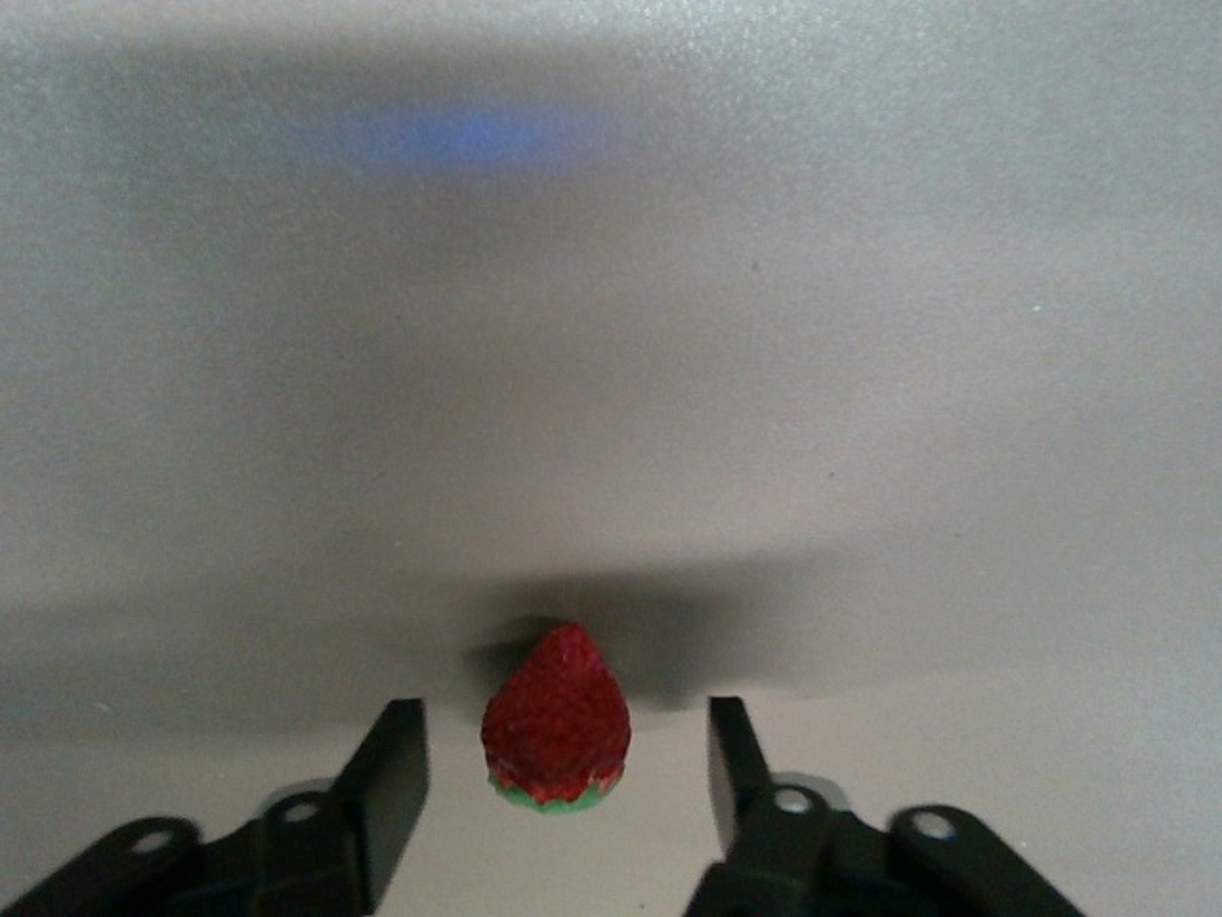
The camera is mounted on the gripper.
Q: Would the red strawberry make it through a 1.6cm-wide passage?
A: No
